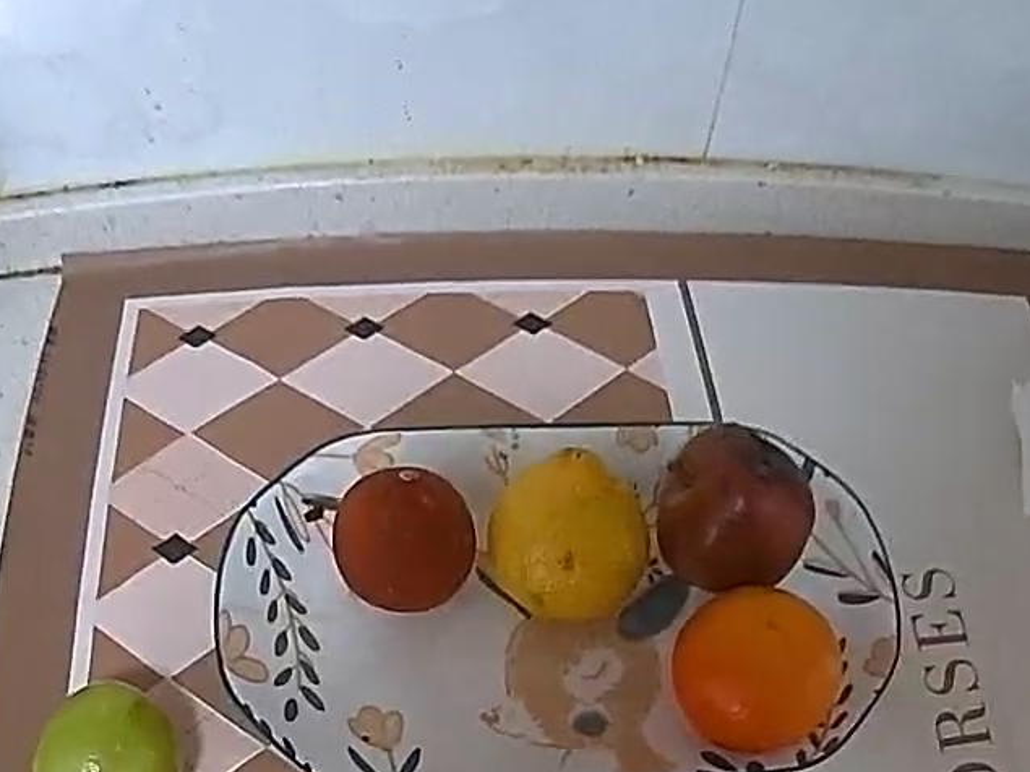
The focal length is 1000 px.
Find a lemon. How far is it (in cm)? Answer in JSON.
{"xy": [568, 536], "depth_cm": 35.7}
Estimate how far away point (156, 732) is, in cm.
34.9
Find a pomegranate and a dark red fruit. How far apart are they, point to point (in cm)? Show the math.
Pomegranate: at (735, 506), depth ≈ 35.9 cm
Dark red fruit: at (406, 539), depth ≈ 36.5 cm
Offset across the image ≈ 12.4 cm
Depth offset = 36.5 - 35.9 = 0.6 cm
Total distance = √(offset across the image² + depth offset²) = √(12.4² + 0.6²) = 12.4 cm
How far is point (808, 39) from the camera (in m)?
0.414
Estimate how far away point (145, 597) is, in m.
0.416
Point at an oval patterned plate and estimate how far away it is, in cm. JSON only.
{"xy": [451, 750], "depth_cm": 37.0}
